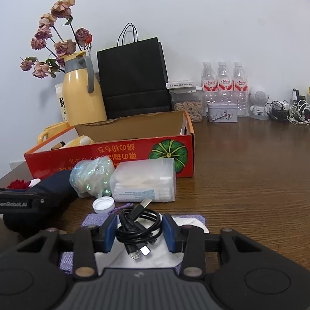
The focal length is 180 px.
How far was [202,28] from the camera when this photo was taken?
0.603 meters

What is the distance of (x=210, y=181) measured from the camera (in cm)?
27.2

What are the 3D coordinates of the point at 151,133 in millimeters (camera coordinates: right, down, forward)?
(-10, -59, 500)

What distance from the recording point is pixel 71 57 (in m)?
0.514

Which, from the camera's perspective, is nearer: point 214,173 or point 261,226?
point 261,226

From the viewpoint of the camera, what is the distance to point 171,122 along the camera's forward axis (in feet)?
1.580

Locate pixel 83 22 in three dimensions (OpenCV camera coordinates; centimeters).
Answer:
(-31.1, -64.3, 65.1)

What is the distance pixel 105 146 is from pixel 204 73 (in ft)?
1.883

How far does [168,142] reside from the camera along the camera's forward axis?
26.7 cm

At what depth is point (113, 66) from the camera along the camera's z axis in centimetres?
63.6

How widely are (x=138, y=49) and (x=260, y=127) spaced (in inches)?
19.56

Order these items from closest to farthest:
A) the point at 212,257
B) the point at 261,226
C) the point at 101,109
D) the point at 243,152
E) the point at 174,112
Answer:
the point at 212,257 → the point at 261,226 → the point at 243,152 → the point at 174,112 → the point at 101,109

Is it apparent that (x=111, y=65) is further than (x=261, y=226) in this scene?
Yes

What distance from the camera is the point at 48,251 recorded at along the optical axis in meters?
0.059

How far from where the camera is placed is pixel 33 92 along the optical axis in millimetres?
841

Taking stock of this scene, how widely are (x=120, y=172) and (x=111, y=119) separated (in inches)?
11.31

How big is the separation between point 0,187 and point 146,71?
59.9 centimetres

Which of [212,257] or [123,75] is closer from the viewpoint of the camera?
[212,257]

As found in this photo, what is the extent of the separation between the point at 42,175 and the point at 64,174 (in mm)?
91

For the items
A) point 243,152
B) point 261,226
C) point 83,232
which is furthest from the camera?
point 243,152

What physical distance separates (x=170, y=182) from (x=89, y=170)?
11.0cm

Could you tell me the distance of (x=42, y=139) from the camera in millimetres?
531

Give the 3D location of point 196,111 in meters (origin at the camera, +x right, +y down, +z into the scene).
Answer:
(0.147, -0.153, 0.624)
